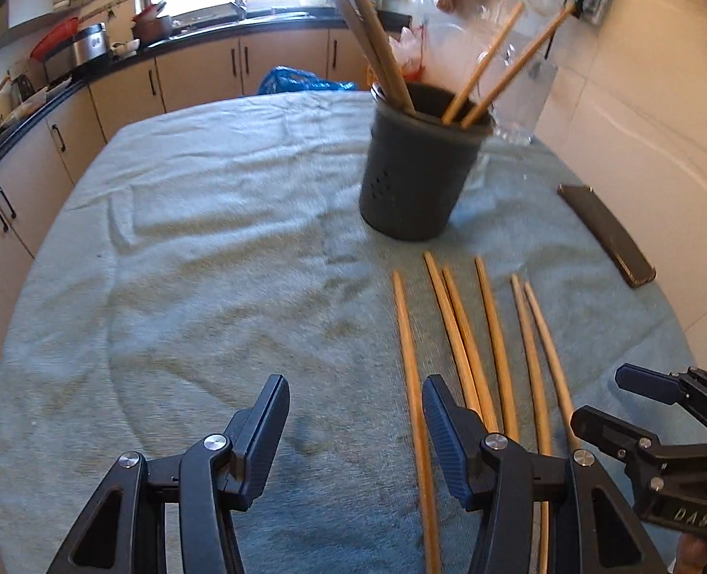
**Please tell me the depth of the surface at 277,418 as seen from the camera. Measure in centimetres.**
~9.9 centimetres

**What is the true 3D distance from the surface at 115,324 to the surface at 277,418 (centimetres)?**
~14.9 centimetres

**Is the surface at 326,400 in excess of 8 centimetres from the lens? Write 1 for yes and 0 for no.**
1

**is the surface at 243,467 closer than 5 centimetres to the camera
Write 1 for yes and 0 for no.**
0

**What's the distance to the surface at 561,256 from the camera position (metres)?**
~0.241 metres

